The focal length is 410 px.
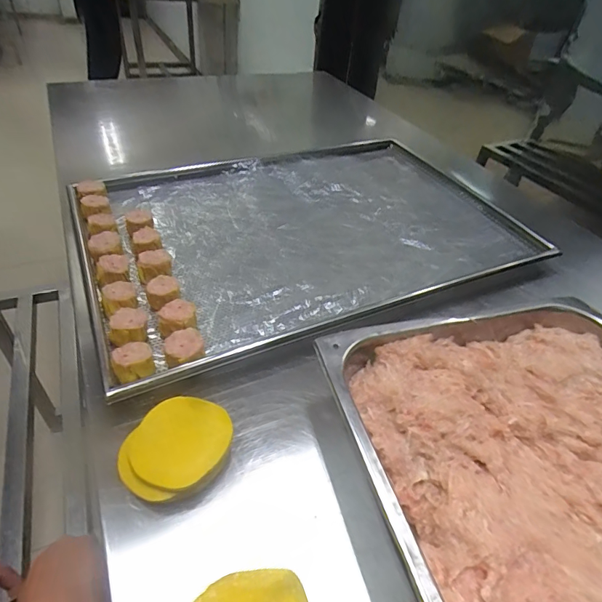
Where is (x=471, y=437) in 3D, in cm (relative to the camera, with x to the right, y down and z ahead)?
(14.0, 11.2, 33.9)

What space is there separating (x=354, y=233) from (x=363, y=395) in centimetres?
34.6

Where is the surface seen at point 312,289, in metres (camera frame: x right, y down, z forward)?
(0.014, -0.015, 0.515)

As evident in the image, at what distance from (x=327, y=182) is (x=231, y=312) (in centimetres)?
34.6

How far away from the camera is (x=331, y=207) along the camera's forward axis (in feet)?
2.282

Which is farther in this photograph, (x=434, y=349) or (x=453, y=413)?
(x=434, y=349)

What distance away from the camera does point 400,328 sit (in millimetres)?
403

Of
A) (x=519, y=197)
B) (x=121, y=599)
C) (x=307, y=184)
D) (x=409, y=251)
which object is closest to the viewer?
(x=121, y=599)

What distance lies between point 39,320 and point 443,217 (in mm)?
942

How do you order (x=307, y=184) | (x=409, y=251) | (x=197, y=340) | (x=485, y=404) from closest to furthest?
(x=485, y=404)
(x=197, y=340)
(x=409, y=251)
(x=307, y=184)

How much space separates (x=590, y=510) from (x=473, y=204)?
1.729 ft

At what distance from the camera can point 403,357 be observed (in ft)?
1.222

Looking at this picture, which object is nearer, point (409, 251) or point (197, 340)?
point (197, 340)

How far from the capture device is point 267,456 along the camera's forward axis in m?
0.366

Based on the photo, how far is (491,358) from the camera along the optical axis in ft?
1.304

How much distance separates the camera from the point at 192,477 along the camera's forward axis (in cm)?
32.2

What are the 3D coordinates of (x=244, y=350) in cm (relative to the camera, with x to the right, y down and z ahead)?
(-5.8, 5.1, 42.4)

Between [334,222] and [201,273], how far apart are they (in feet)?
0.781

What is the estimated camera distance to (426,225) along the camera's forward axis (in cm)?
66.2

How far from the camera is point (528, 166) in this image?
180.0 cm

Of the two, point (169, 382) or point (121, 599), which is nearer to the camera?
point (121, 599)

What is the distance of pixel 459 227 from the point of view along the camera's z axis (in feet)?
2.164
